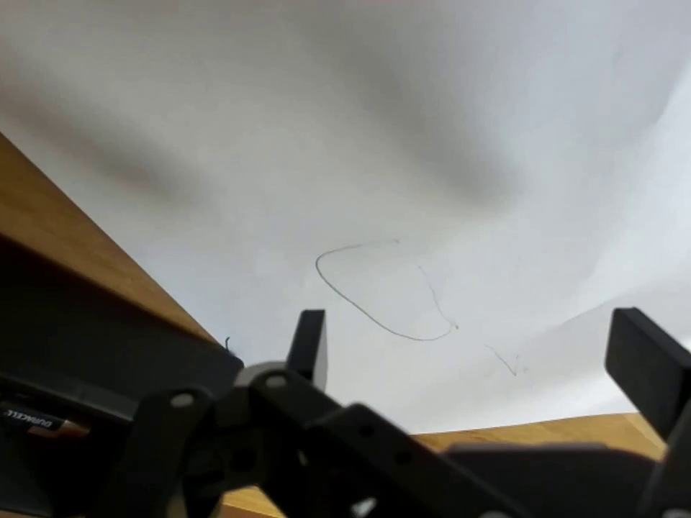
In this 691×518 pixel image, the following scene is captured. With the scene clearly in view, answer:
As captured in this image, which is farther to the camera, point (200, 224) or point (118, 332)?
point (118, 332)

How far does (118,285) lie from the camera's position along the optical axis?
20.8cm

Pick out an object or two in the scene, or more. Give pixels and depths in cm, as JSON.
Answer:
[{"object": "paper", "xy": [483, 180], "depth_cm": 15.6}, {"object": "battery", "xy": [32, 420], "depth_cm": 27.8}]

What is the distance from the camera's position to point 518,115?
13.8 cm

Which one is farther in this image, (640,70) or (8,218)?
(8,218)

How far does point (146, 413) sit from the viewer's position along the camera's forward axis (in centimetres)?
10.6

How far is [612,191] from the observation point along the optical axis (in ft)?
0.51

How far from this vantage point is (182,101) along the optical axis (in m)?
0.14

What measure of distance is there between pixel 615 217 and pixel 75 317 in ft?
0.61

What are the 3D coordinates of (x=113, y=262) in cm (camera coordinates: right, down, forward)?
(-8.4, 0.1, 19.7)

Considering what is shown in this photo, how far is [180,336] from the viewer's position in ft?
0.74

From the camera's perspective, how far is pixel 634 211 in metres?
0.16

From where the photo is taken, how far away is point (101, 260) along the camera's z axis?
0.644 feet

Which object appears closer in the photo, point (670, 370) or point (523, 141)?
point (670, 370)

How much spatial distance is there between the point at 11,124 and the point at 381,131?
102 mm

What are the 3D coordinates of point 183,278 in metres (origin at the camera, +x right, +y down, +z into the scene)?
(-0.061, 0.007, 0.203)

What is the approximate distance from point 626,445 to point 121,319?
0.976 feet
